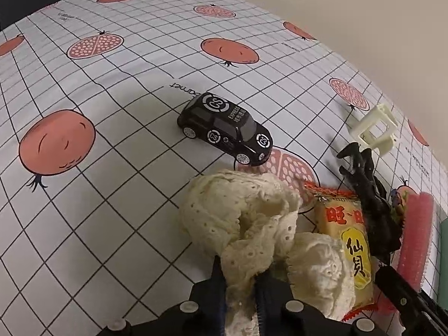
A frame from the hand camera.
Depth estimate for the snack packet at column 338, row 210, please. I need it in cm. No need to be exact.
approx. 15 cm
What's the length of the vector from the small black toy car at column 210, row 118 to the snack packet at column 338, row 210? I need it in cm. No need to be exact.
approx. 11 cm
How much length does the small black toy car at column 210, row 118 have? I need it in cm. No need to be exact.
approx. 7 cm
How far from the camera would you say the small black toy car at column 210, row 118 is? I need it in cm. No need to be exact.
approx. 15 cm
